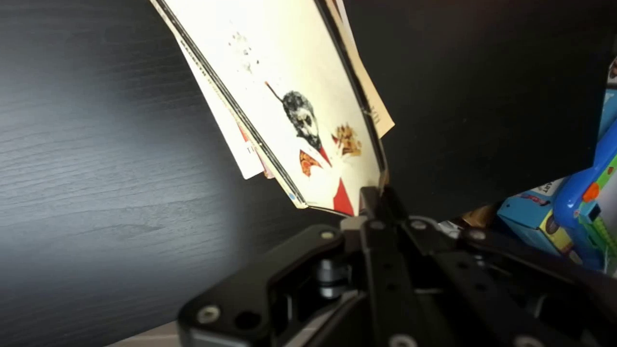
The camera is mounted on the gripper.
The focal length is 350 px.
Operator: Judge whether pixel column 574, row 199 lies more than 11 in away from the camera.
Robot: yes
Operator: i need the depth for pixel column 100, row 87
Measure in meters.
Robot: 0.248
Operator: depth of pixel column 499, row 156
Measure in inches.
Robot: 17.1
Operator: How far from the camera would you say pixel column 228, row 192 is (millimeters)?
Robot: 307
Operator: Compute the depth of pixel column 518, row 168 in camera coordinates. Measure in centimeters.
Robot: 45.6
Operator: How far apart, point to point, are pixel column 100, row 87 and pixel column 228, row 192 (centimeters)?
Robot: 12.3
